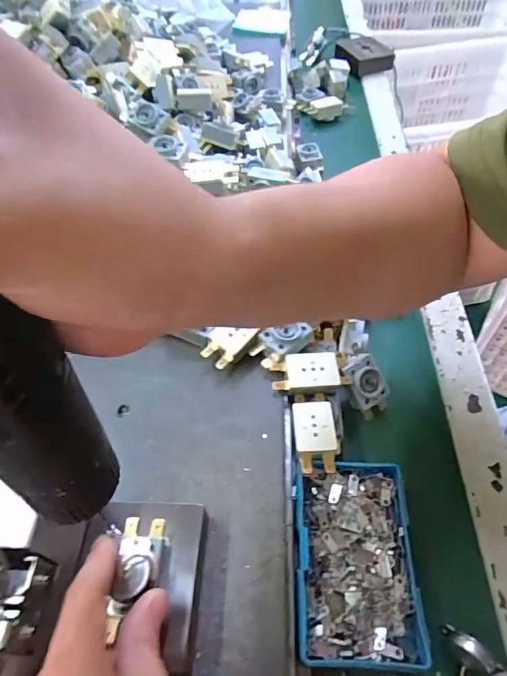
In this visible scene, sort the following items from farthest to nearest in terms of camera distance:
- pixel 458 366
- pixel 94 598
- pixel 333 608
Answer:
pixel 458 366
pixel 333 608
pixel 94 598

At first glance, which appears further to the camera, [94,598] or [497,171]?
[497,171]

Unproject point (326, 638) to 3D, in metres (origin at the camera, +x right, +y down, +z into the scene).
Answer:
(0.042, 0.171, 0.256)

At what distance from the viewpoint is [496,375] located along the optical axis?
1077 mm

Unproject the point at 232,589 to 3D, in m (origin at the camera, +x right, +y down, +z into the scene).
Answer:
(-0.012, 0.145, 0.258)

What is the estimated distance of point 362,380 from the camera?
1.119ft

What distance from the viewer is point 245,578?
26.1 cm

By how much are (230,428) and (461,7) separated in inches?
64.54

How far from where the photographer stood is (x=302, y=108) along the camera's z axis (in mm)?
632

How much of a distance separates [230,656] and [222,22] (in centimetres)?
80.9

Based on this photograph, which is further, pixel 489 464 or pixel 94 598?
pixel 489 464

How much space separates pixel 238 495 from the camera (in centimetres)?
29.1

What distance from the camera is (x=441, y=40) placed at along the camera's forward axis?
1064mm

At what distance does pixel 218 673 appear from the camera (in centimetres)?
23.6

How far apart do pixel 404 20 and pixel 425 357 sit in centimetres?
148.4

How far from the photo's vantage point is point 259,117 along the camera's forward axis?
1.724 feet

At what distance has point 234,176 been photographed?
403mm

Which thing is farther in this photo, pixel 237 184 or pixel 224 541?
pixel 237 184

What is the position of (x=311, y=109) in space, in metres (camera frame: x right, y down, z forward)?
(0.080, -0.311, 0.611)

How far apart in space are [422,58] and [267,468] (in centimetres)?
114.0

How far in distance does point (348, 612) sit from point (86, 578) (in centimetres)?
15.6

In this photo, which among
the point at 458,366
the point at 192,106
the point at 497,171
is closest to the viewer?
the point at 497,171

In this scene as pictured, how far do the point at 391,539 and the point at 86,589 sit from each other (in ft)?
0.610
